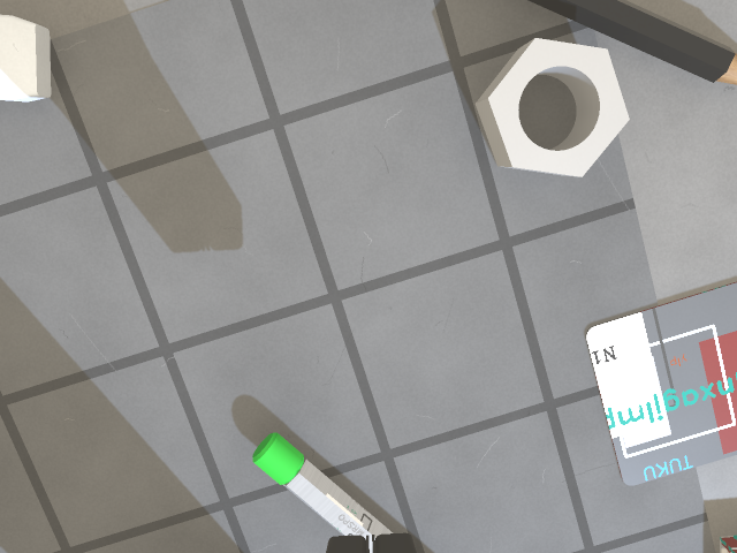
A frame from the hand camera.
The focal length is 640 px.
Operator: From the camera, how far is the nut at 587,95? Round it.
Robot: 17 centimetres
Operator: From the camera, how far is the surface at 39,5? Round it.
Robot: 17 centimetres
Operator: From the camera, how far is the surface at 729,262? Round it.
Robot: 19 centimetres
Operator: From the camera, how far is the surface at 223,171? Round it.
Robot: 18 centimetres
